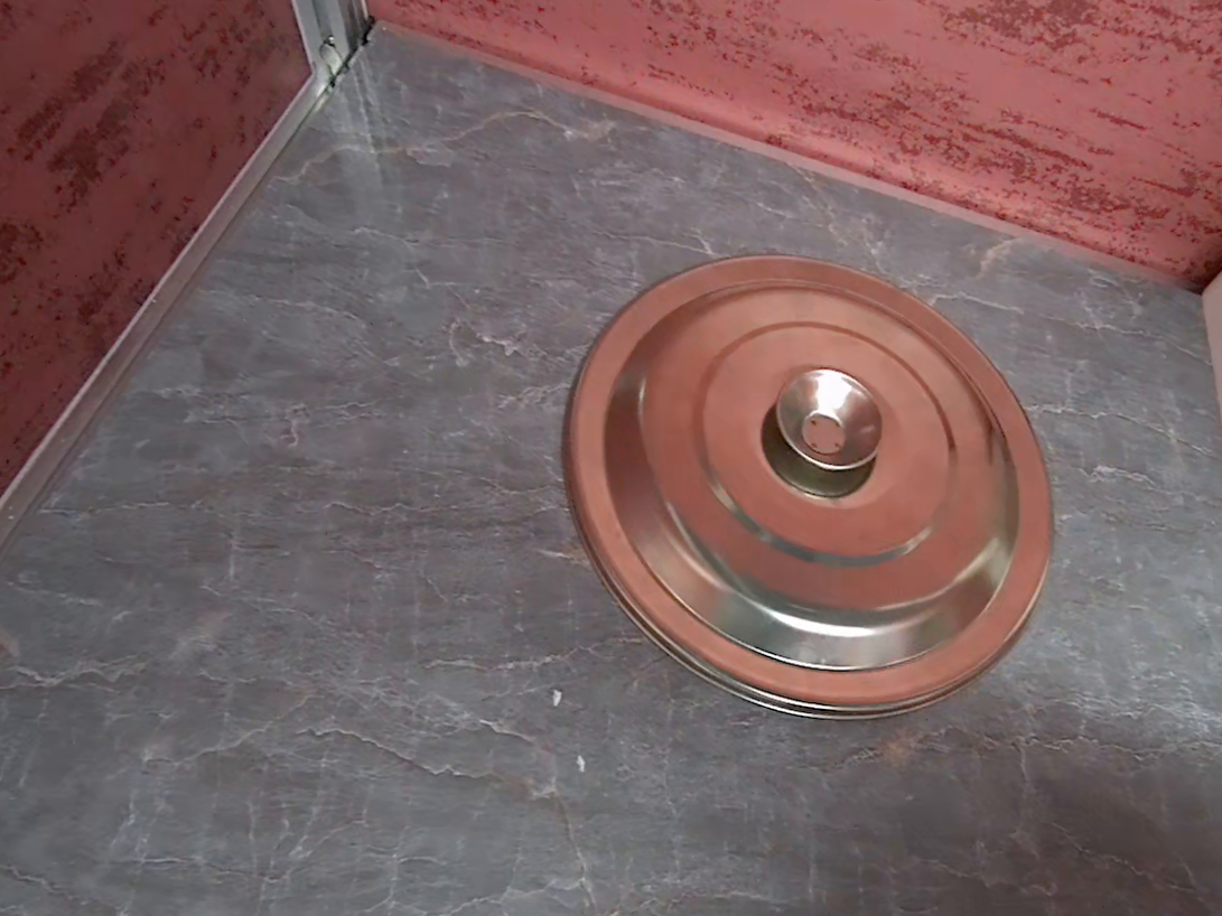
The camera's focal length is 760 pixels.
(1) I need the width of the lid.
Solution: Something like 25.9 cm.
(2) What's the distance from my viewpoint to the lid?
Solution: I'd say 37.5 cm.
